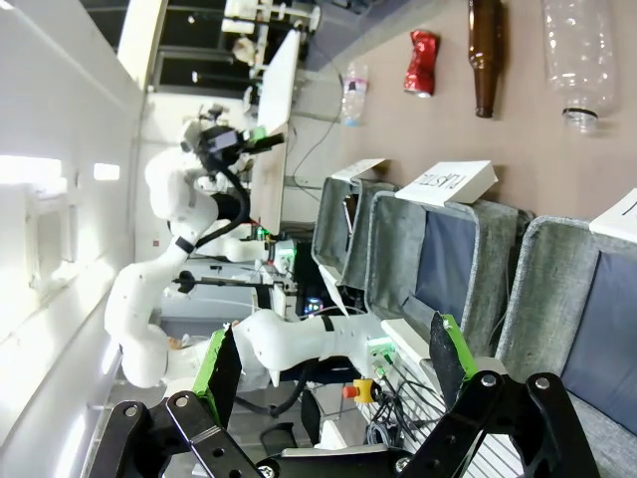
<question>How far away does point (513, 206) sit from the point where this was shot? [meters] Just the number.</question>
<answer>0.441</answer>
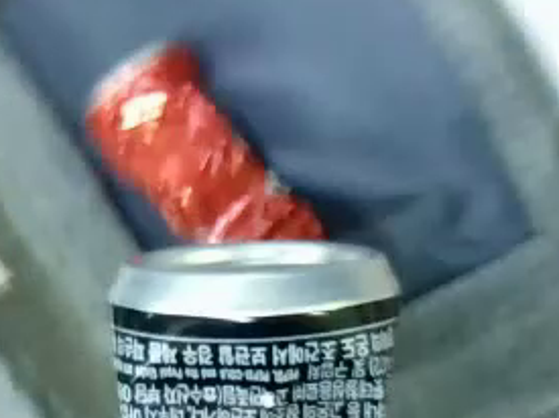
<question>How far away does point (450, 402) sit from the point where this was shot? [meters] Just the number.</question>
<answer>0.273</answer>
